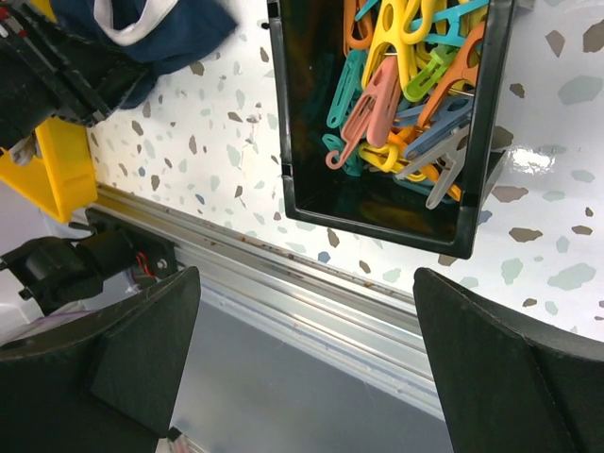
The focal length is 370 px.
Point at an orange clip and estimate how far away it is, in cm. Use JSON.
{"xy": [363, 27], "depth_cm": 22.5}
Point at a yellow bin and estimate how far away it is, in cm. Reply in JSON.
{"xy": [58, 181], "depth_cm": 48.4}
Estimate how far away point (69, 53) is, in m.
0.290
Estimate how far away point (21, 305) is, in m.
0.412
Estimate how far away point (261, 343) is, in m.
0.472
